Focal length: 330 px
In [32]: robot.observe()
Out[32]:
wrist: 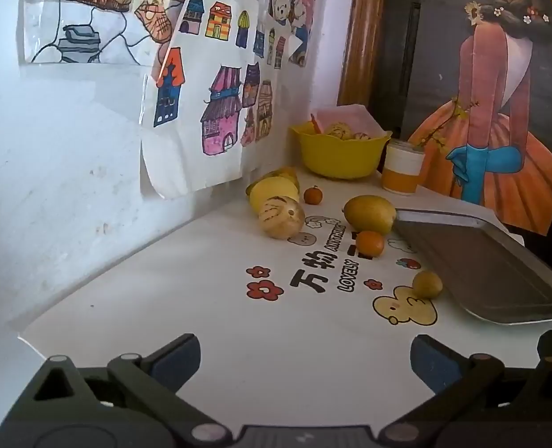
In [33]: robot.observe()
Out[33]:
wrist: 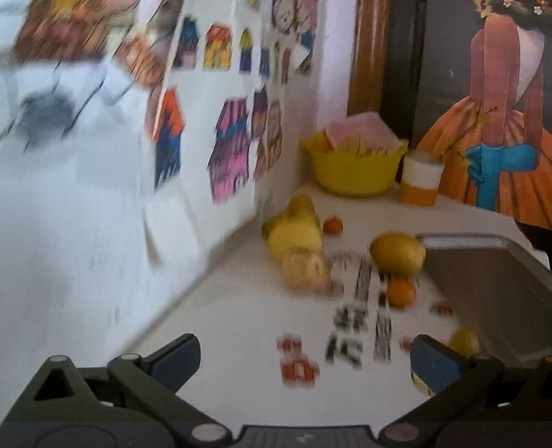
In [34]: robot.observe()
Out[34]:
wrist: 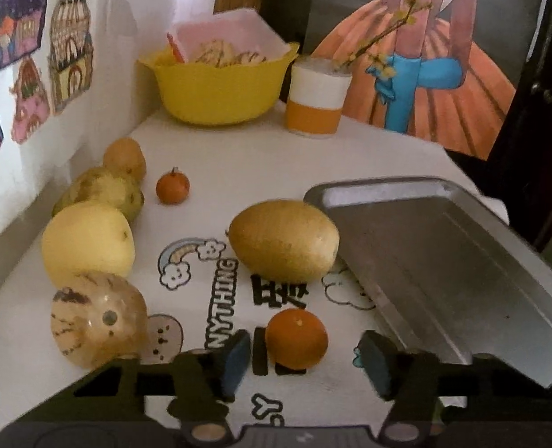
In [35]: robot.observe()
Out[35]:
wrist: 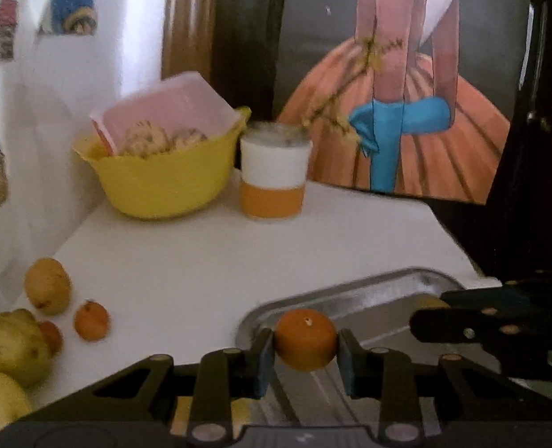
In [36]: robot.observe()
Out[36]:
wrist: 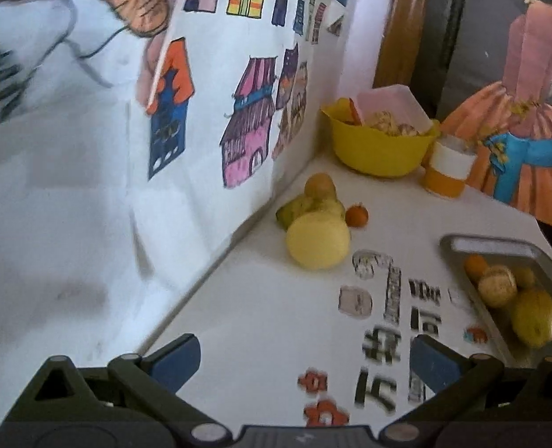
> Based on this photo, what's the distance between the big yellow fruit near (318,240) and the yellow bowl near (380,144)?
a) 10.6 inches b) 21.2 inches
a)
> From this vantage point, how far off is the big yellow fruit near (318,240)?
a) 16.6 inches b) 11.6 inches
b)
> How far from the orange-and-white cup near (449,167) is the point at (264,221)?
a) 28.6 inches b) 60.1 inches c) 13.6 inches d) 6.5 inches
c)
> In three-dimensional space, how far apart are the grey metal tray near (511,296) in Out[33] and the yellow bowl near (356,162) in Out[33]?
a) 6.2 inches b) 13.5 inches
b)
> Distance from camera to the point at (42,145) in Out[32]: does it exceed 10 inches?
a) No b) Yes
a)
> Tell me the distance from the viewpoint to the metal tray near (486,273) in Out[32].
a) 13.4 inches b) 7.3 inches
a)
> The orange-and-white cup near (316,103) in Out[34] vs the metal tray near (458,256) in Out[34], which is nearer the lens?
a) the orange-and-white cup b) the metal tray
b)
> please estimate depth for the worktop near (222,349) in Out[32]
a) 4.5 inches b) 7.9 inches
b)
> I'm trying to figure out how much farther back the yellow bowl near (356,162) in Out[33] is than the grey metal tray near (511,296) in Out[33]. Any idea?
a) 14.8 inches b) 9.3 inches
b)
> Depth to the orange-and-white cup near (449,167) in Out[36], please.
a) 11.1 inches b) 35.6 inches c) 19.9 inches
c)
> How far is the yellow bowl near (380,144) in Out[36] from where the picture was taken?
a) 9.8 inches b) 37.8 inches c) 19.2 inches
c)
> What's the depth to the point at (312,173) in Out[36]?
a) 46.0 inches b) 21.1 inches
b)
